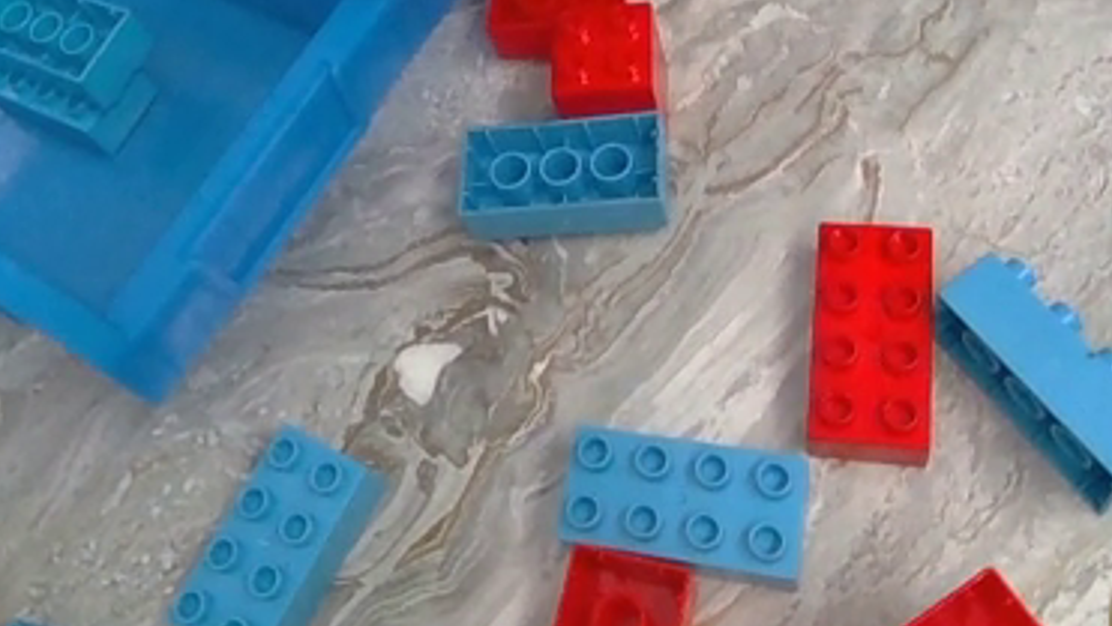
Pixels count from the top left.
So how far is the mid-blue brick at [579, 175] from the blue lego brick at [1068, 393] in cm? 14.9
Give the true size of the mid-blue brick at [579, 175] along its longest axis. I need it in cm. 6.4
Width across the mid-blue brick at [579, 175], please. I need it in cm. 3.6
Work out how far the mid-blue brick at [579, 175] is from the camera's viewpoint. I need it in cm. 36.6
